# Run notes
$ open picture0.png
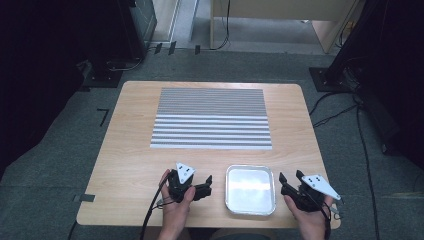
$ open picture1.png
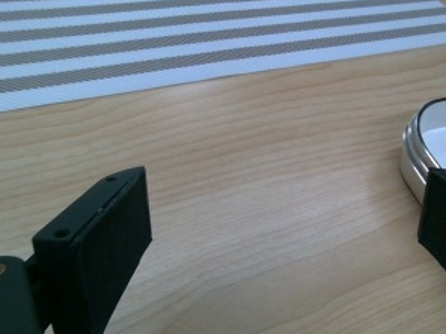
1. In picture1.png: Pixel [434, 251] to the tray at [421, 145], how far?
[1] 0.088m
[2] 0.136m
[1] 0.088m
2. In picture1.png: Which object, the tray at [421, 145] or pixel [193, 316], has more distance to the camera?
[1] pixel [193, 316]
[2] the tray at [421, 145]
[2] the tray at [421, 145]
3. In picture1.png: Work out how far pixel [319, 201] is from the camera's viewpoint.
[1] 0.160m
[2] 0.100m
[1] 0.160m
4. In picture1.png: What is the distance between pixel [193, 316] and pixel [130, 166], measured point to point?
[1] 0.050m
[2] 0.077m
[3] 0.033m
[2] 0.077m
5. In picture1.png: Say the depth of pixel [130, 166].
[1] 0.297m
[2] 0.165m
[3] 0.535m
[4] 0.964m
[2] 0.165m
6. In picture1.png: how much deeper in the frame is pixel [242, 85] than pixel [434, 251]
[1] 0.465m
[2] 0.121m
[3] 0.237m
[2] 0.121m
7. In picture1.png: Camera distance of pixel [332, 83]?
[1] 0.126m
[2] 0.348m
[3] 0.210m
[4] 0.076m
[3] 0.210m
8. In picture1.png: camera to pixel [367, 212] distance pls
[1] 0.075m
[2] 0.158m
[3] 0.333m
[2] 0.158m
